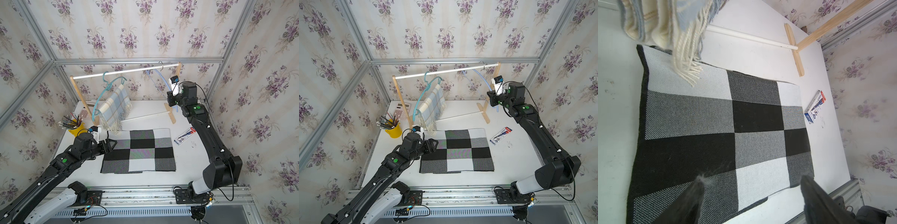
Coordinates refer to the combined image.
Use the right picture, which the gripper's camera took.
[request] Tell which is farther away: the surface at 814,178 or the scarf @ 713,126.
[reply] The surface at 814,178.
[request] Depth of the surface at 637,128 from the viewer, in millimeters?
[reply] 209 mm.
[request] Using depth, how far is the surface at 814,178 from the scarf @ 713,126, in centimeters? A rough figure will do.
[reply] 39 cm.
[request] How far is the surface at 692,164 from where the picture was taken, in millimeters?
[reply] 230 mm.
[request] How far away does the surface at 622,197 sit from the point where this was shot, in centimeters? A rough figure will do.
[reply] 19 cm.
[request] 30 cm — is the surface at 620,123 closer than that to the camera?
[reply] Yes.
